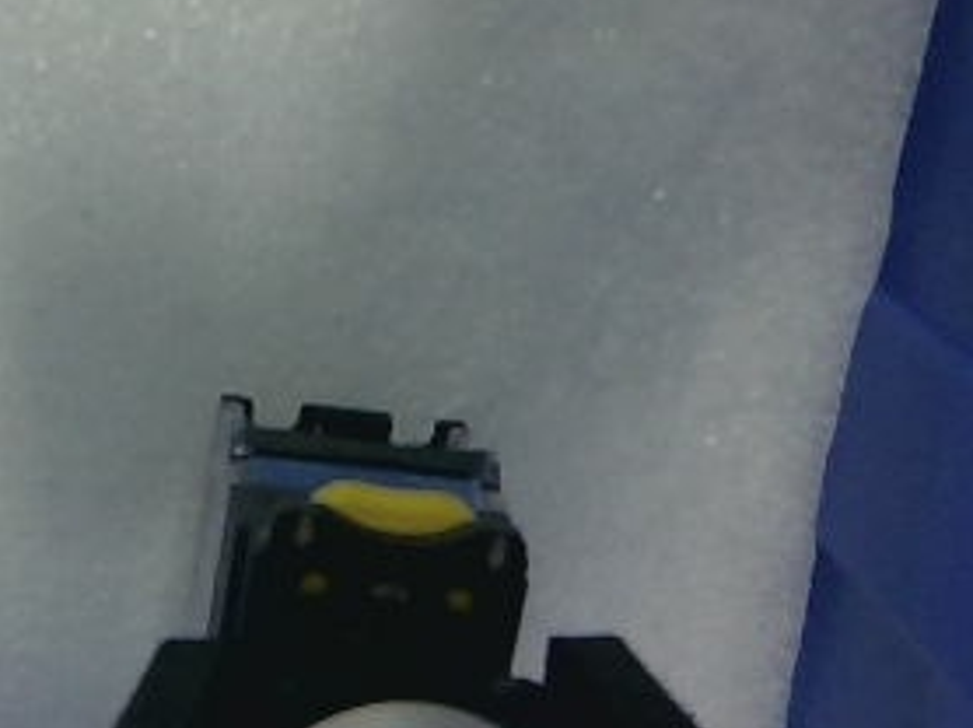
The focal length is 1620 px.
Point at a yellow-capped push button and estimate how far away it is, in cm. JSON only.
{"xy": [383, 509], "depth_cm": 15.3}
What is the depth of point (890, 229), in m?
0.190
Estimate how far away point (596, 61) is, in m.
0.184
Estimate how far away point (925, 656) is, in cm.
17.2
